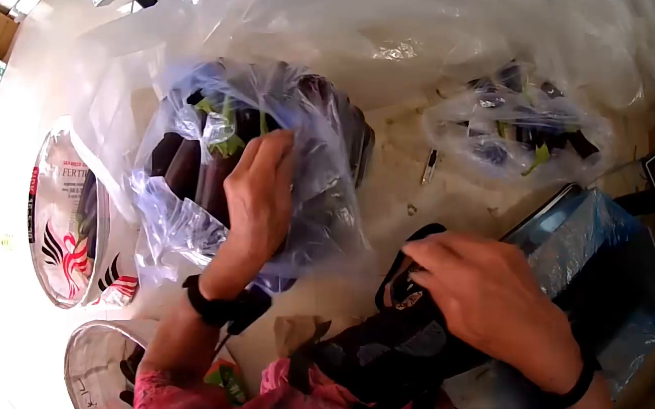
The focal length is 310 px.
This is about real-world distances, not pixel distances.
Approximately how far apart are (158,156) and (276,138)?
300mm

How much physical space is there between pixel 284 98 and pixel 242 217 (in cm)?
18.1

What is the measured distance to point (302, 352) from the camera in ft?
1.331

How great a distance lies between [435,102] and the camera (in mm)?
720

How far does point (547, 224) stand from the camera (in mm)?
557

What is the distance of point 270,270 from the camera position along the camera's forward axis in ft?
1.403

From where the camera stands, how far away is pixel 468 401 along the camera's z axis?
0.595m

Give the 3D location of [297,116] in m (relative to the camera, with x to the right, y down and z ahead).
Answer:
(-0.038, -0.112, 0.380)

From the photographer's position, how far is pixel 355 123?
51.7 centimetres

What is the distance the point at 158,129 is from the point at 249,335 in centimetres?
56.1

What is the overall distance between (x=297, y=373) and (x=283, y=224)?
220 mm

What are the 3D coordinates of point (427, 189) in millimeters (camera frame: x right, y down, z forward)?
(241, -35, 717)

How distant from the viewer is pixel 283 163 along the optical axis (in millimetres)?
306

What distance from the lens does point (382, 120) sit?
29.08 inches

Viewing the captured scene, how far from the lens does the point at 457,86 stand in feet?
2.243

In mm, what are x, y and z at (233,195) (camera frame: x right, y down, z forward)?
(-90, -8, 289)
